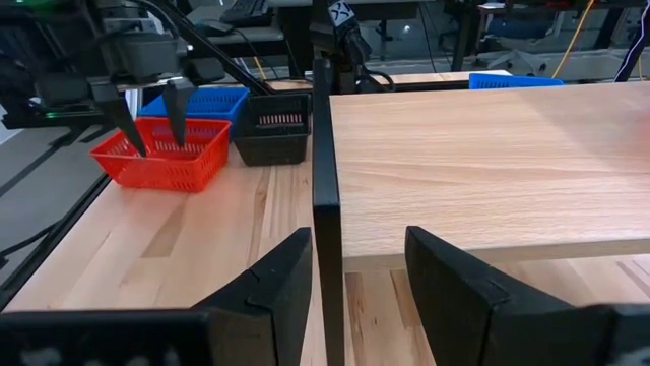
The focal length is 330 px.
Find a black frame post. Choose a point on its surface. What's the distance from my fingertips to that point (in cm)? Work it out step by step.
Where the fingertips would meet: pixel (364, 241), depth ≈ 10.9 cm
Black frame post: pixel (325, 203), depth ≈ 13.2 cm
Ahead = object depth - fingertip depth = 13.2 - 10.9 = 2.3 cm
Right of the fingertips ≈ -1.3 cm
Down from the fingertips ≈ -1.1 cm
Straight-line distance = sqrt(ahead^2 + right^2 + down^2) = sqrt(2.3^2 + (-1.3)^2 + (-1.1)^2) = 2.9 cm
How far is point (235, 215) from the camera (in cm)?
41.4
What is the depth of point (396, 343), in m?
0.273
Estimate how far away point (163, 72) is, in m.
0.320
